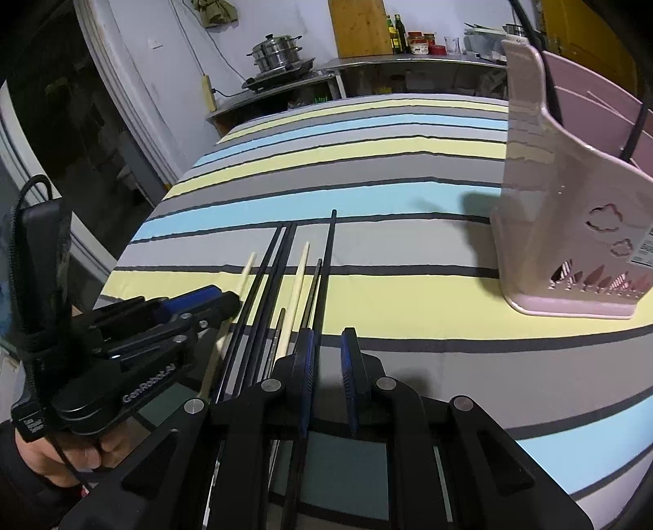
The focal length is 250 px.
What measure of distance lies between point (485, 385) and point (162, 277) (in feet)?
1.00

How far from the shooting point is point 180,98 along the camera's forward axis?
88.9cm

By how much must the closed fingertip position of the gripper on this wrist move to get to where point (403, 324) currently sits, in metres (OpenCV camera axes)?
(0.045, -0.007, 0.012)

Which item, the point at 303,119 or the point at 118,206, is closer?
the point at 303,119

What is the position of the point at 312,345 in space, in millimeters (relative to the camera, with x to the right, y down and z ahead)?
(-5, 32, 110)

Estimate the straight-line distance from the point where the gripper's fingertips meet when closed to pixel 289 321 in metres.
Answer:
0.04

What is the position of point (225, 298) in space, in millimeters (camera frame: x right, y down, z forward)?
(-71, 17, 169)

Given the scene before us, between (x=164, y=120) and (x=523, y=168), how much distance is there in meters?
1.36

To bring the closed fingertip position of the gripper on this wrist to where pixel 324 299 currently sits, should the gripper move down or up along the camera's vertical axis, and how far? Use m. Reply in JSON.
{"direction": "up", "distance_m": 0.020}

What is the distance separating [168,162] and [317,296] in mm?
1316

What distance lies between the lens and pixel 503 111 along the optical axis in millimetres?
297

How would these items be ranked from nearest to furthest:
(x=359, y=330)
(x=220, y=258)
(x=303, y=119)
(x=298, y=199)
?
(x=359, y=330)
(x=220, y=258)
(x=298, y=199)
(x=303, y=119)

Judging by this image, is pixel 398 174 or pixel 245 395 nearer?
pixel 245 395

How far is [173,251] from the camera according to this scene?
0.26 m

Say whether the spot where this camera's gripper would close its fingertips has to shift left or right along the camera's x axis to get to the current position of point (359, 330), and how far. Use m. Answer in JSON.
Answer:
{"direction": "right", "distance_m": 0.020}

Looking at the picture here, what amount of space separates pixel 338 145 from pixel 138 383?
1.074 feet

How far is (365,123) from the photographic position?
0.34 metres

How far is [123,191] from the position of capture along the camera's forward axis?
2184mm

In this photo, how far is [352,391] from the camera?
0.08m

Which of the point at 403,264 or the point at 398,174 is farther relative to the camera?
the point at 398,174

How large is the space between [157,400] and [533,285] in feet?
0.90

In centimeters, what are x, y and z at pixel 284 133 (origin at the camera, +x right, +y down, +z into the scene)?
(-7.2, -25.0, 39.4)

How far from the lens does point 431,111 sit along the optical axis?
323 millimetres

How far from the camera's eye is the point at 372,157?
0.26 m

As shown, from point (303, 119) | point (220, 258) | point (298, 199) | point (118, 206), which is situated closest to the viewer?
point (220, 258)

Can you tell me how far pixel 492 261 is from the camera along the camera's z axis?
146 mm

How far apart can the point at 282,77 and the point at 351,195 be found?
1.16 m
